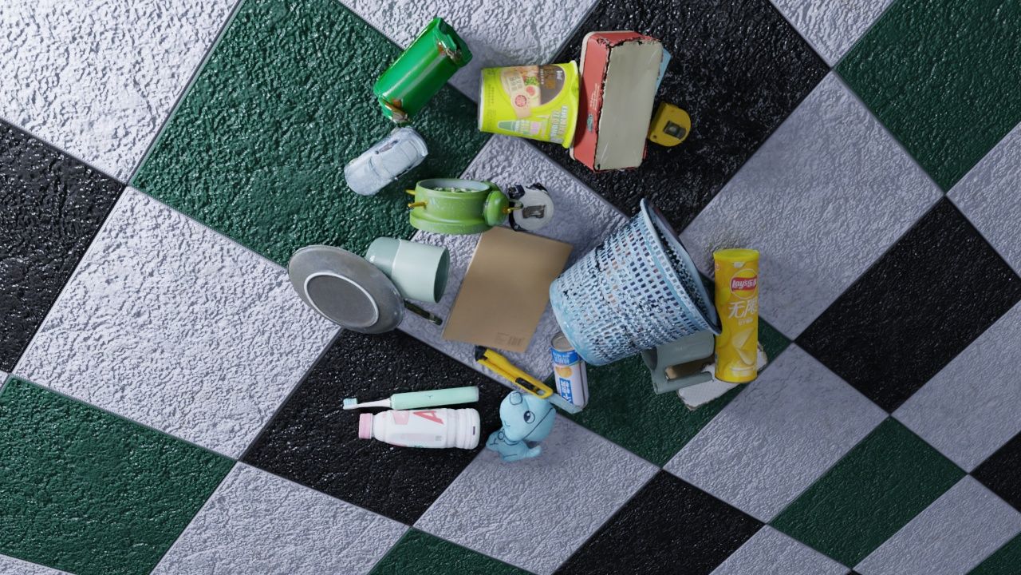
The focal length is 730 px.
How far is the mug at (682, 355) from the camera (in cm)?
123.1
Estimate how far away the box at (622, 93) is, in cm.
93.1
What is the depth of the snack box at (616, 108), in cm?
100.9
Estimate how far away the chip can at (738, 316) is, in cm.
119.8
